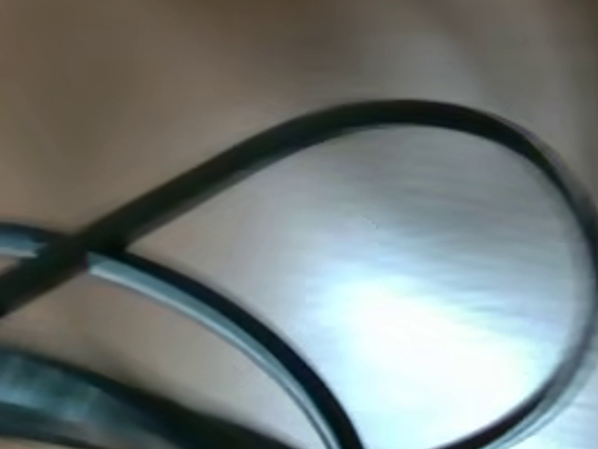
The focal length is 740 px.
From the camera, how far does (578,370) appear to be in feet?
0.56

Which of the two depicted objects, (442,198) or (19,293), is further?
(19,293)

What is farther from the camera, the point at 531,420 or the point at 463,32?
the point at 531,420

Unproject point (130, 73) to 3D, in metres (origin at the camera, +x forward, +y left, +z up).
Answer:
(0.194, 0.042, 0.037)

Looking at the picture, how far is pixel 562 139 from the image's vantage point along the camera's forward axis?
0.16 metres

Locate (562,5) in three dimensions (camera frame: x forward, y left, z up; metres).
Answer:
(0.149, -0.054, 0.045)

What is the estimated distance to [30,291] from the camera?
23.3cm

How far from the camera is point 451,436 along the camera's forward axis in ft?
0.63

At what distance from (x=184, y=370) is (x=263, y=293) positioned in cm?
4.0

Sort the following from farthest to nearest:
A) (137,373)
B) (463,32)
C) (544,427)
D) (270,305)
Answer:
(137,373), (270,305), (544,427), (463,32)

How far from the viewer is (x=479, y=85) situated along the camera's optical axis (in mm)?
160

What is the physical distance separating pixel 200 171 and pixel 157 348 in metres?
0.06

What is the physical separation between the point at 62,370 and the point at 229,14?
5.02 inches

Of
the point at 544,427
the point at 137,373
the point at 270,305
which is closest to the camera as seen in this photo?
the point at 544,427

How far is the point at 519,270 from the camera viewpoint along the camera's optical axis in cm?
16.9

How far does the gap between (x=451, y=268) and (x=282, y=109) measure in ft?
0.18

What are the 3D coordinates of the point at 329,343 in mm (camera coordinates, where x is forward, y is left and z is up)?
(197, -9, -32)

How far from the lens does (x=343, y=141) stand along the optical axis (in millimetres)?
177

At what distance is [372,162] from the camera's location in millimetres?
176

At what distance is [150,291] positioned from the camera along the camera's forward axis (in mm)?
214

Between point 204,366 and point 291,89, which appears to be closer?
point 291,89

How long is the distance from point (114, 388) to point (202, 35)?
114 mm

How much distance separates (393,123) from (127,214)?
8.1 centimetres
